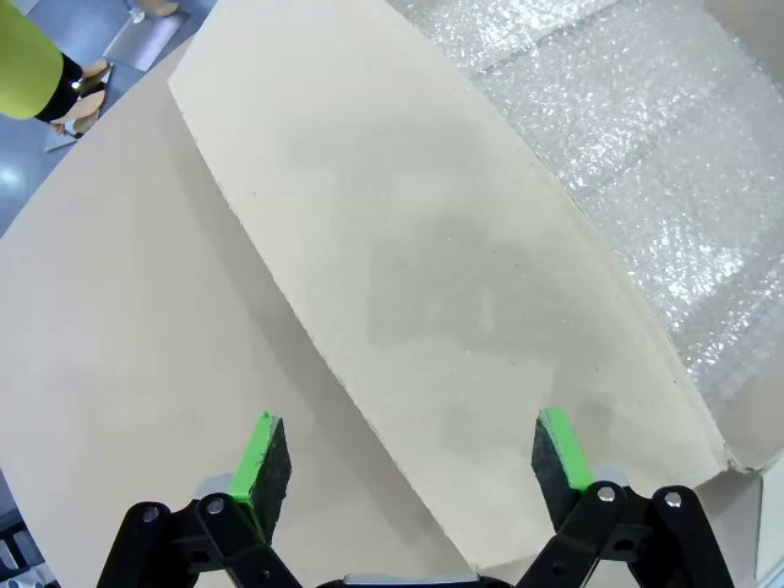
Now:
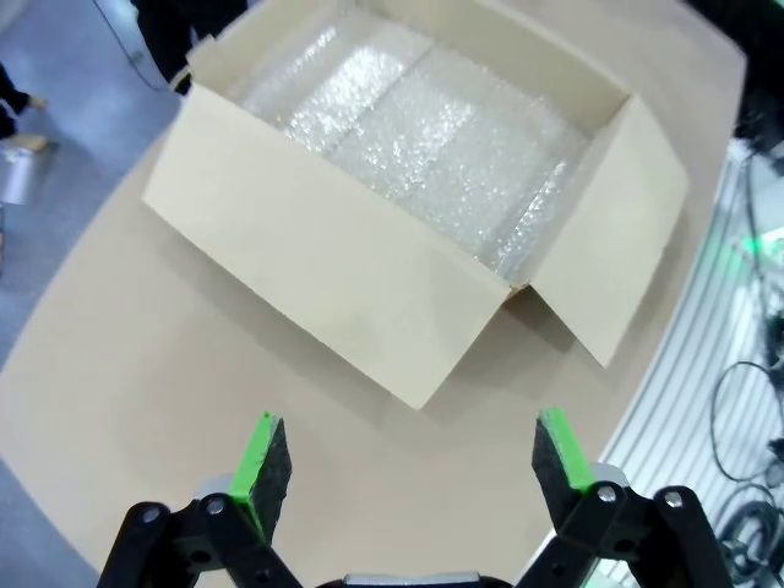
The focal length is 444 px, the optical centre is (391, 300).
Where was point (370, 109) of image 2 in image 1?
[561, 33]
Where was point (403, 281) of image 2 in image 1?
[545, 376]
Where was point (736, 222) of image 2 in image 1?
out of view
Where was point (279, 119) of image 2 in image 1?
[413, 7]
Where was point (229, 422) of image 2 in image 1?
[199, 446]
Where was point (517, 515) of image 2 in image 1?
out of view
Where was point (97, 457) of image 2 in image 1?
[43, 410]
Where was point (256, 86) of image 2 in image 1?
out of view
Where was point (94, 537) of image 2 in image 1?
[27, 493]
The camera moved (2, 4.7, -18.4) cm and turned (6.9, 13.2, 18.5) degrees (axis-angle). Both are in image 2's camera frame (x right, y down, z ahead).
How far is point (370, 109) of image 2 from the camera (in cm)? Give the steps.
Match in image 1: (561, 33)
Lens distortion: too large to triangulate
Depth ~ 45.1 cm
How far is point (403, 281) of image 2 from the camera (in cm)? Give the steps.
Match in image 1: (545, 376)
Lens distortion: too large to triangulate
Depth ~ 34.1 cm
